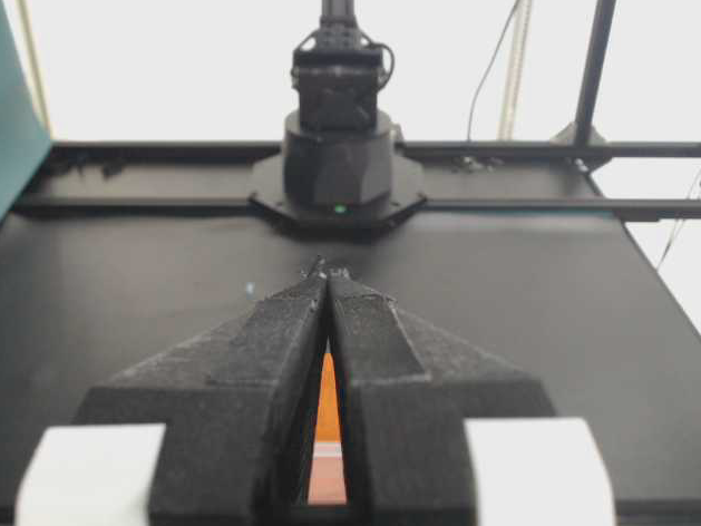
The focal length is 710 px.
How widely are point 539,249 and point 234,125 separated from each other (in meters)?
0.63

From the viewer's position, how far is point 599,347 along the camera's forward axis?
1.859ft

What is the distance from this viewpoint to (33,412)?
49.3 cm

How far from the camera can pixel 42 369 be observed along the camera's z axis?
0.53m

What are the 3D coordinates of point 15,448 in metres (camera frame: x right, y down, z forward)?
(-0.222, 0.123, 0.464)

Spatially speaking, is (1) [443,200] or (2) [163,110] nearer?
(1) [443,200]

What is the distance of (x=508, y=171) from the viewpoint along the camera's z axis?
2.848ft

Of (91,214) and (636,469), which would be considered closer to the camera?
(636,469)

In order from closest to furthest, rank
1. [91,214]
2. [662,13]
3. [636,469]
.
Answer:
1. [636,469]
2. [91,214]
3. [662,13]

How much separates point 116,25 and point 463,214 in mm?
639

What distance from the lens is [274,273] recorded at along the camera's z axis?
0.66 m

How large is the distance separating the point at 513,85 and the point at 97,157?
2.123 feet

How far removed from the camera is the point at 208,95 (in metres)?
1.13

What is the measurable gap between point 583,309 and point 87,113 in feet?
2.85

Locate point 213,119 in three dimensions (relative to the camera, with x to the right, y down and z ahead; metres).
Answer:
(-0.224, -0.234, 1.156)

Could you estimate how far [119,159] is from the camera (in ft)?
2.92

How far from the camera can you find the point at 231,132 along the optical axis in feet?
3.84

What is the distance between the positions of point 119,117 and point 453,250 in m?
0.69

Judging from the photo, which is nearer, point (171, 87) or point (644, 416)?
point (644, 416)

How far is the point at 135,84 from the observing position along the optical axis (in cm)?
111.7

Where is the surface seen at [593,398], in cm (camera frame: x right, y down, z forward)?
(17.5, 9.8, 51.4)

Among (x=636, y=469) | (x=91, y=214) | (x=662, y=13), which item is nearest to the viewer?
(x=636, y=469)

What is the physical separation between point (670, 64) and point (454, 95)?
0.33 m
